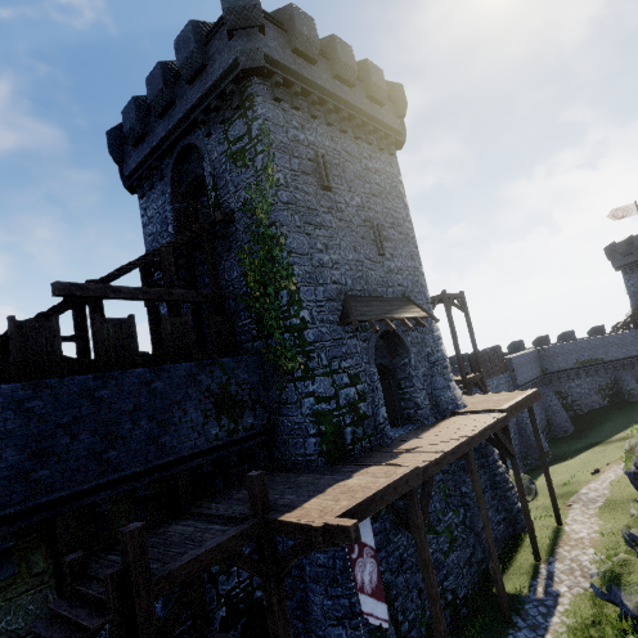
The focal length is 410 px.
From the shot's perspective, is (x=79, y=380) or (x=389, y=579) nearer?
(x=79, y=380)

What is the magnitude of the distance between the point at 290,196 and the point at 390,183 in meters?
7.84

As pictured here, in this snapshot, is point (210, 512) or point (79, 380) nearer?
point (79, 380)

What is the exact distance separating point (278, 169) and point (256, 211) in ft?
5.47

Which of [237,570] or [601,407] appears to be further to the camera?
[601,407]

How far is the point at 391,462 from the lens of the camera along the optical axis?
12.6 metres

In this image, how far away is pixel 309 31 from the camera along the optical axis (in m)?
16.0

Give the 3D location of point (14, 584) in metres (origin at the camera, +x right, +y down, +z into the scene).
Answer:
(-6.28, 5.47, 8.37)

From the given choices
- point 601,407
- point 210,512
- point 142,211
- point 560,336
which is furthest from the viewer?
point 560,336

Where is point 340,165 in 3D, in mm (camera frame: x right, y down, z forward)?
(870, -6552, 17432)

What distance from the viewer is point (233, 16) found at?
46.1ft

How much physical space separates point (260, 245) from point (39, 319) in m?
7.09

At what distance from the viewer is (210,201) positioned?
16256 mm

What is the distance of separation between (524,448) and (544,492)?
1034 centimetres

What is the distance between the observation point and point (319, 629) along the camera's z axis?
36.8 ft

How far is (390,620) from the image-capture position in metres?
11.6

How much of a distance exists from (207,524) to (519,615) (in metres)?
11.1

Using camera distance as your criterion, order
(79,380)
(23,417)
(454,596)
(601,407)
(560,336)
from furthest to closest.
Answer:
(560,336)
(601,407)
(454,596)
(79,380)
(23,417)

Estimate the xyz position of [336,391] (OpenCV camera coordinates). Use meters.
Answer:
(0.56, 2.46, 14.08)

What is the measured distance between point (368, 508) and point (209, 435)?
210 inches

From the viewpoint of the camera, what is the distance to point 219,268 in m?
16.3

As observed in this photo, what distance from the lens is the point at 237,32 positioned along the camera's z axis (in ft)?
46.7

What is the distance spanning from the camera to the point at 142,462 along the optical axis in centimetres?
1050
